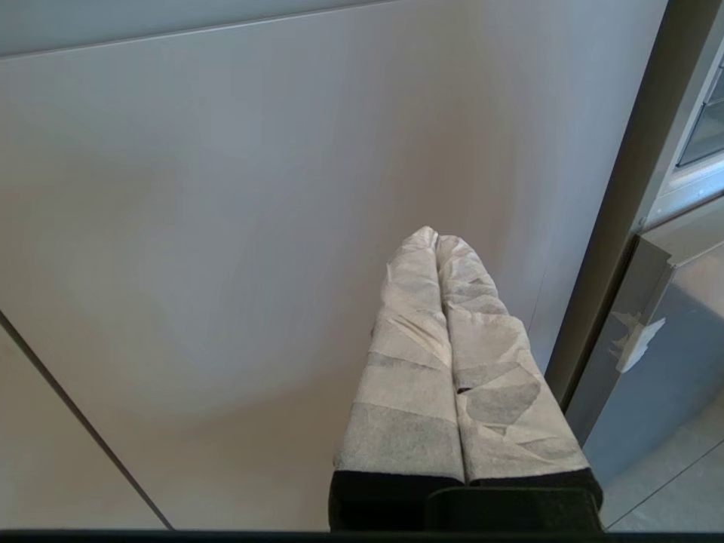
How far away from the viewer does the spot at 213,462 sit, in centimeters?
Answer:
47.8
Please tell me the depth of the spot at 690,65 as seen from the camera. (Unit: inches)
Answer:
17.4
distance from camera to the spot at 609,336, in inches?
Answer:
25.8
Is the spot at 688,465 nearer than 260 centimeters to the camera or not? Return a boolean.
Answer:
True
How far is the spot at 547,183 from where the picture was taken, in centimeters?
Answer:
46.6
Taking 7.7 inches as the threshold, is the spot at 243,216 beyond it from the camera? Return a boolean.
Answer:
True
